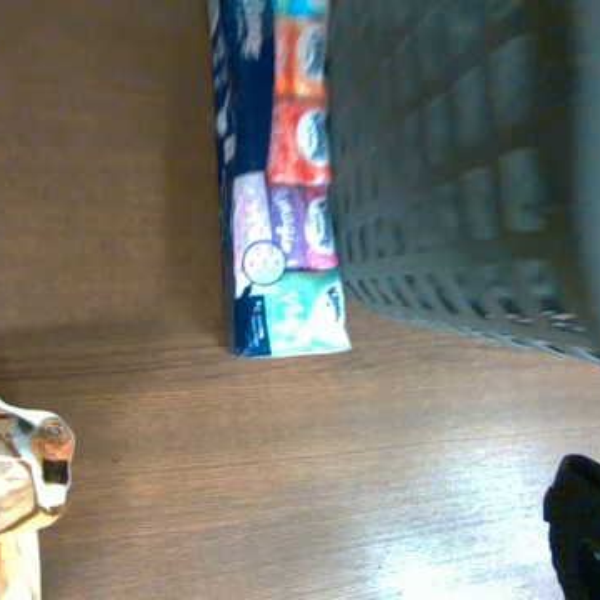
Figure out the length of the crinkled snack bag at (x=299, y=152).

around 5.3 cm

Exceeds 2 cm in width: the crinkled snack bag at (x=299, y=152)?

yes

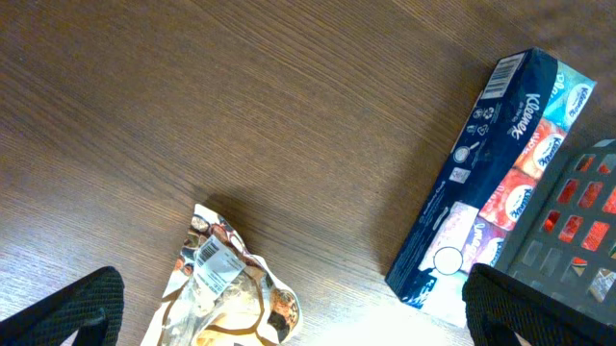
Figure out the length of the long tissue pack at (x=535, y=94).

around 26.2 cm

